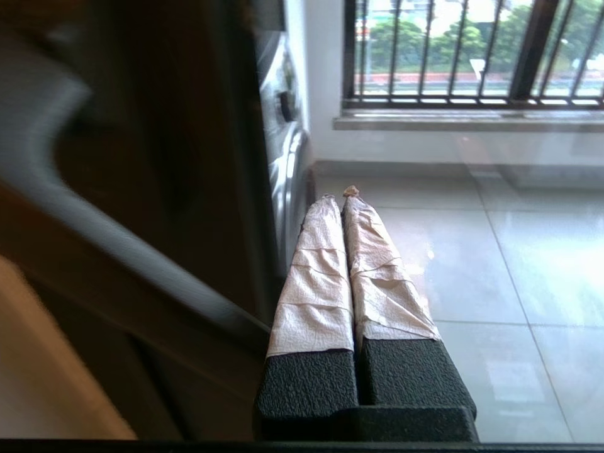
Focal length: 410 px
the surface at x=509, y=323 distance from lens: 136 centimeters
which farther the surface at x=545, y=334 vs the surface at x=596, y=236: the surface at x=596, y=236
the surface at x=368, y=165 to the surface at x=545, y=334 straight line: 109 centimeters
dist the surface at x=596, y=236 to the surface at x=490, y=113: 71 centimeters
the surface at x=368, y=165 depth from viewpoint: 205 centimeters
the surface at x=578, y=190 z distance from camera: 197 centimeters
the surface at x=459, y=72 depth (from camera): 188 centimeters
